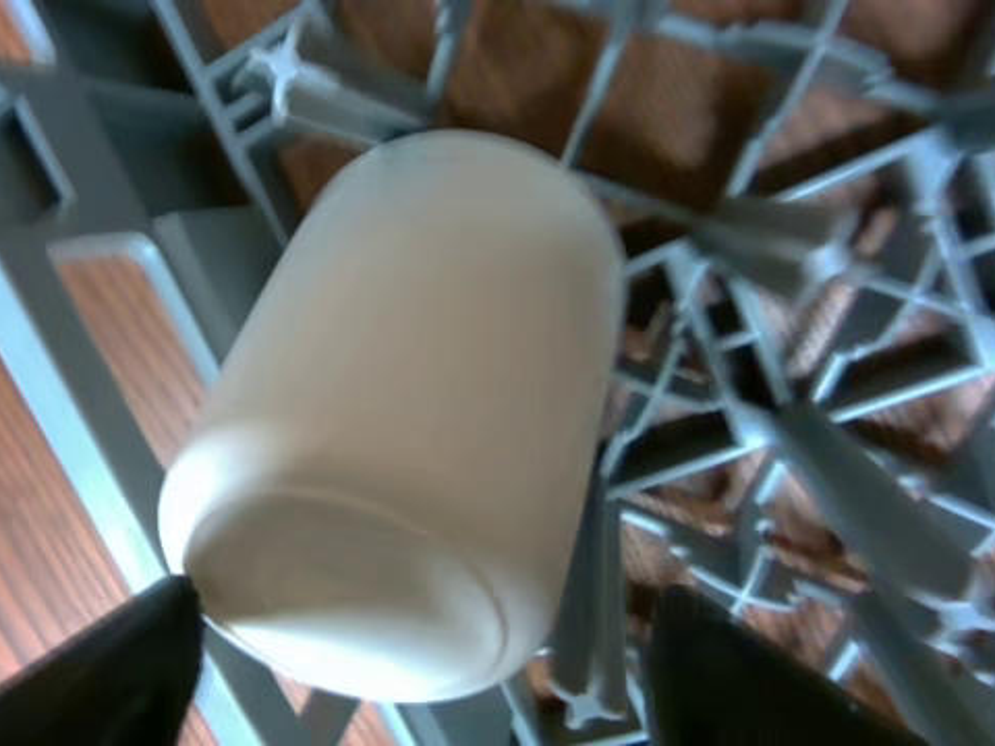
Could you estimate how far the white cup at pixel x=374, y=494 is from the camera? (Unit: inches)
approx. 3.4 inches
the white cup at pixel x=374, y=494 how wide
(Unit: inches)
approx. 2.4 inches
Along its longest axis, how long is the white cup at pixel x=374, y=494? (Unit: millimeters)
approx. 100 millimeters
